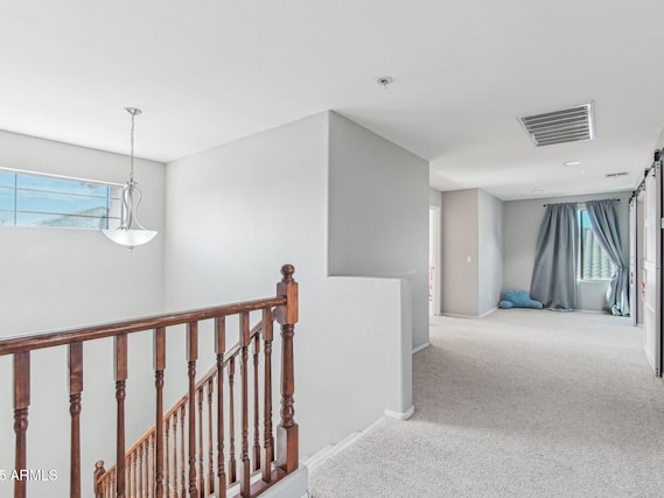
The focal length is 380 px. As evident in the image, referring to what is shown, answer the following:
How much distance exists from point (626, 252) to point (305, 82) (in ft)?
23.8

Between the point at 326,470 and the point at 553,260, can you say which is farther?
the point at 553,260

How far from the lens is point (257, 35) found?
7.06 feet

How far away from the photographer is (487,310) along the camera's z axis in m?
7.16

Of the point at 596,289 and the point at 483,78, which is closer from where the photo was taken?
the point at 483,78

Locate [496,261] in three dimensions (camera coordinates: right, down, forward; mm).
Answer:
(3422, 269, 7837)

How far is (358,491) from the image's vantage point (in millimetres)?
1897

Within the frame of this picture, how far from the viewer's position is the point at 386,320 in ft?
9.13

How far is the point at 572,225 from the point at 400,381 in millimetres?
6579

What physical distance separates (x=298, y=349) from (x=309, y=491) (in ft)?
5.01

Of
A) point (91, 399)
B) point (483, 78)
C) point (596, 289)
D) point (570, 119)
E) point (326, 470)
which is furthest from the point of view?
point (596, 289)

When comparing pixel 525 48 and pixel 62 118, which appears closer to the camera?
pixel 525 48

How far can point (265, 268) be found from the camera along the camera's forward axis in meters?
3.78

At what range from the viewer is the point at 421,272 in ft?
15.5

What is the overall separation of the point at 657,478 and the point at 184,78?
144 inches

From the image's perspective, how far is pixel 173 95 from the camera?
2.96 m

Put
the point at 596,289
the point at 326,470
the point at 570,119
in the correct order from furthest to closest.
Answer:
1. the point at 596,289
2. the point at 570,119
3. the point at 326,470

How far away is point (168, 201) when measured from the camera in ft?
16.2

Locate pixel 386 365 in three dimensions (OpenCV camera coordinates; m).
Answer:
(0.40, 0.85, 2.78)

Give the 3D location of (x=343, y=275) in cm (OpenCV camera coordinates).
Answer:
(10, 23, 331)

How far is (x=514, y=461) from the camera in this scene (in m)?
2.11

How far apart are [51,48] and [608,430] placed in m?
4.17

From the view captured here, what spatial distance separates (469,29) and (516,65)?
1.88ft
